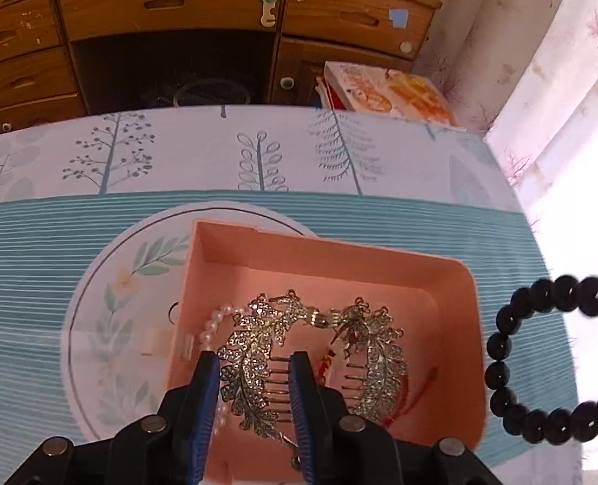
(1) Estimate depth: point column 272, row 14. No need to be exact.
Solution: 58 centimetres
(2) Estimate depth: the pink tray located at column 455, row 276. No need to be exact.
Solution: 20 centimetres
(3) Estimate depth: point column 531, row 345. No need to be exact.
Solution: 23 centimetres
(4) Estimate depth: point column 46, row 217. No need to be exact.
Solution: 20 centimetres
(5) Estimate depth: point column 222, row 33. No need to be exact.
Solution: 62 centimetres
